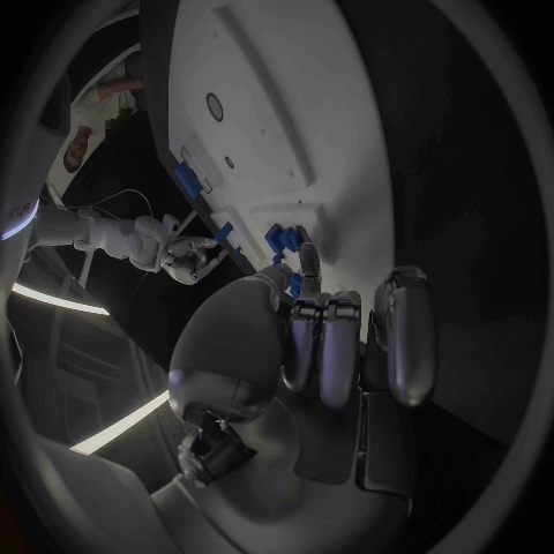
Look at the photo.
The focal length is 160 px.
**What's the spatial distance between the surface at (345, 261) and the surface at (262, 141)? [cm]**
10.9

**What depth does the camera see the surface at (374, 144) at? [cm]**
5.8

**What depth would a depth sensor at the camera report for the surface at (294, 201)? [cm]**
13.5

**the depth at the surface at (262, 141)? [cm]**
9.6

